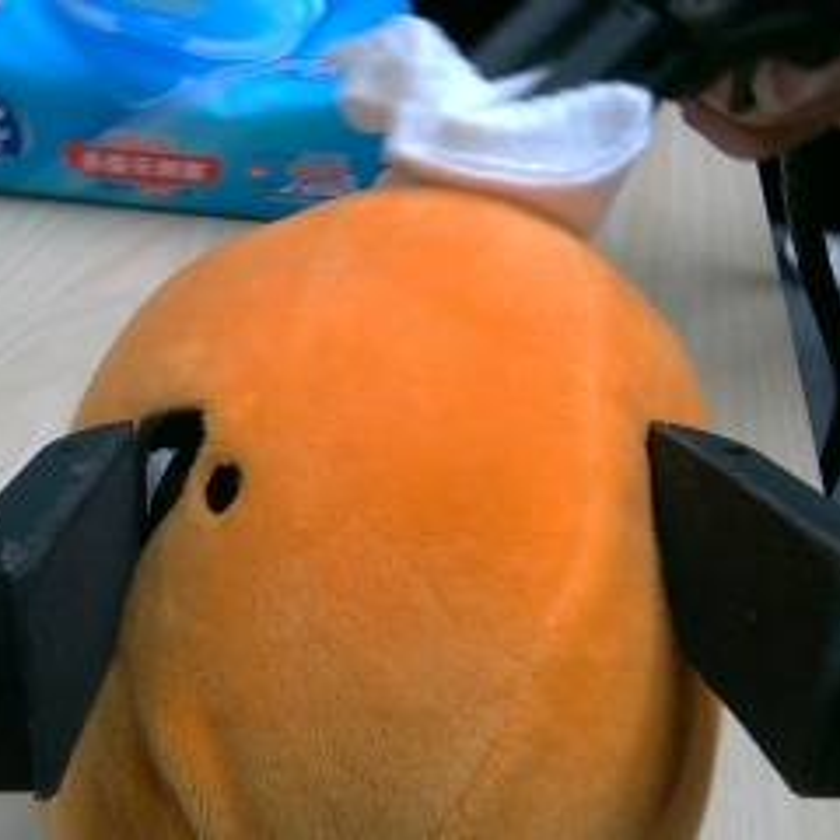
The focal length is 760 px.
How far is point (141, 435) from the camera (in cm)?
9.4
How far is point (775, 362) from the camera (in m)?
0.264
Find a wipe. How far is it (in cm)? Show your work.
Location: (498, 113)
Endpoints: (345, 81), (629, 170)
Size in the image = √((629 − 345)² + (170 − 81)²) = 298 px
Real size ≈ 4.9 cm
Depth = focal length × real size ÷ size in the image = 760 × 4.9 ÷ 298 = 12.5 cm
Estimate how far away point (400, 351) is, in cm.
9.0
